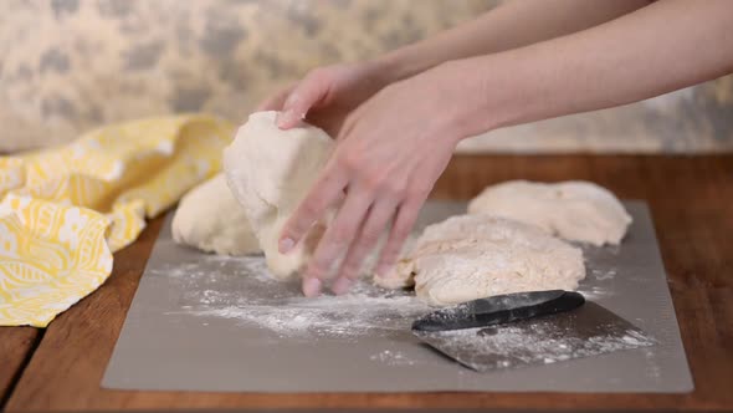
measured depth of the gray cutting mat at column 365, row 331: 101.1 cm
the dough scraper at column 527, row 330 camera distance: 100.1 cm
the black handle of scraper at column 500, row 310 distance from lens: 100.9 cm
range to the dough at column 488, row 259: 107.0 cm
distance from camera to the spot at pixel column 507, row 207: 119.7 cm
estimated depth of the spot at pixel column 596, row 241: 117.3 cm
sensor-to-spot at pixel column 606, row 51 distance: 96.5 cm
distance between the black handle of scraper at column 500, row 310 and the dough scraper at column 527, row 330: 2.3 cm
